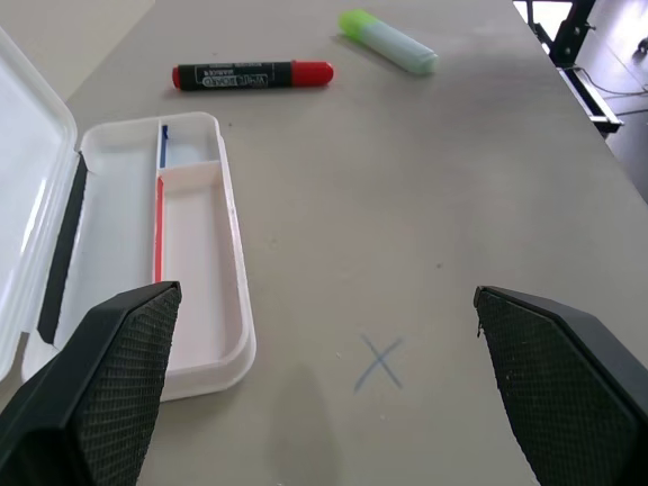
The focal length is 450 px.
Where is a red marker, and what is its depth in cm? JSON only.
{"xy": [268, 73], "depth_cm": 34.8}
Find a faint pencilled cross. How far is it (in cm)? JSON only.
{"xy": [380, 357], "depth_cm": 20.3}
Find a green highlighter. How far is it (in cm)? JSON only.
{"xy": [362, 27], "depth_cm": 39.0}
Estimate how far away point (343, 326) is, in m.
0.21
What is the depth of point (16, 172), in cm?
22.5
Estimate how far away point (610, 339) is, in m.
0.07
